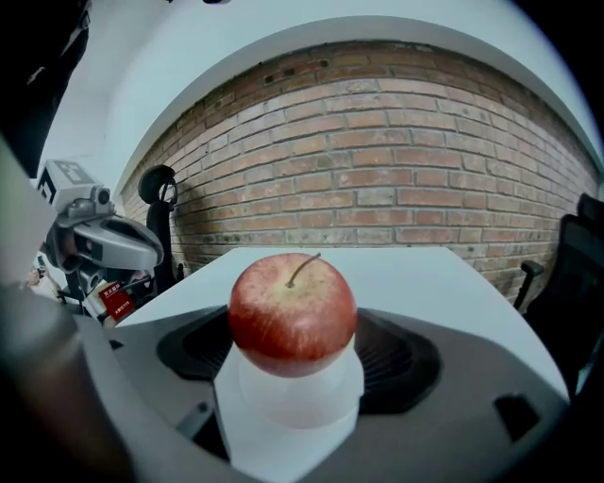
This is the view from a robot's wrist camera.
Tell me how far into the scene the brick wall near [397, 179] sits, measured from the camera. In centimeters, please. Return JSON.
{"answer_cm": 40.9}
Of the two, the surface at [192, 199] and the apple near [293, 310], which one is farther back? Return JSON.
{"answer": "surface at [192, 199]"}
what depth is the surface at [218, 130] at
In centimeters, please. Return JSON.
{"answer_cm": 51.8}
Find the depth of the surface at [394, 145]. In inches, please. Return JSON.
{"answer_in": 14.6}
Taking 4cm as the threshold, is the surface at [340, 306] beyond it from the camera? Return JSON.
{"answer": true}
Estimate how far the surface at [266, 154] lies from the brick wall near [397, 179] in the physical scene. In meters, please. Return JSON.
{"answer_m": 0.495}
